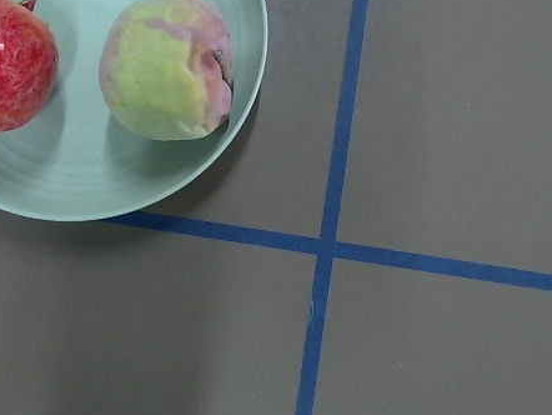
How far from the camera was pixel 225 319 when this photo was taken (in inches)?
14.15

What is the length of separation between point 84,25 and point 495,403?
0.35 metres

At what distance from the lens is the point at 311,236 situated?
36.6 cm

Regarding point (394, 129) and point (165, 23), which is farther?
point (394, 129)

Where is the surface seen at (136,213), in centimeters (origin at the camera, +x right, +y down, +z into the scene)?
(-8.8, 0.4, 35.9)

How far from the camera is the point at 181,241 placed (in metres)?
0.36

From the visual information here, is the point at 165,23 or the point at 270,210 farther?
the point at 270,210

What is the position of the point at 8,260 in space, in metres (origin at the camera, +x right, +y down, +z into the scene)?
(-0.166, 0.033, 0.352)

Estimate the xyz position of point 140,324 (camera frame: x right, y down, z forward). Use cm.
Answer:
(-8.3, 7.2, 35.6)

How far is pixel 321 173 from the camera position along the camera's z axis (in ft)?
1.21

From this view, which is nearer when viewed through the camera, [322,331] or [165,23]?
[165,23]

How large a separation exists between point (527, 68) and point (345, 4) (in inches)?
4.97

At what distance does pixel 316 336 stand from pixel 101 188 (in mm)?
160

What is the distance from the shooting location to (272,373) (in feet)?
1.18

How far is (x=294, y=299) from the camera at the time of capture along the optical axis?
14.29 inches

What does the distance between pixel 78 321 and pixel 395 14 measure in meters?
0.28

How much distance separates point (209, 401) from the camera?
1.167 feet

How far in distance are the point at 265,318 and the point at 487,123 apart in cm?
18.9

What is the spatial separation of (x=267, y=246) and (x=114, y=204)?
0.10m

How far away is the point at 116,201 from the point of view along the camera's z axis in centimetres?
33.8

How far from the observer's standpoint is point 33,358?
350 millimetres
